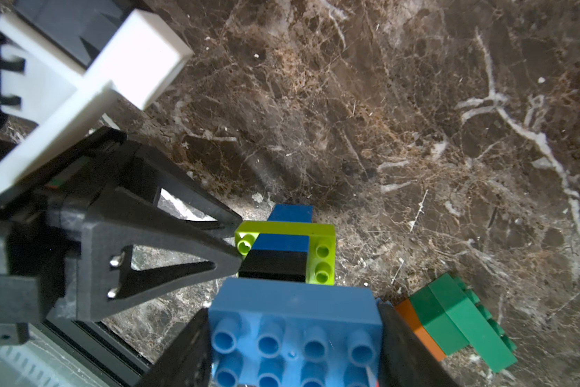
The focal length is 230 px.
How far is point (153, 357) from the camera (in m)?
0.256
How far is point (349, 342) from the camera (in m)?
0.082
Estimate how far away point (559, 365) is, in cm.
20.7
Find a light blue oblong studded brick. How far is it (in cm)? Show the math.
Pixel: (295, 325)
Opposite edges: (210, 332), (381, 347)
Size in the image = sqrt((381 - 210)^2 + (347 - 332)^2) = 172 px
Actual size ≈ 6.1 cm
Distance from the camera = focal length * actual size / size in the image = 230 * 6.1 / 172 = 8.2 cm
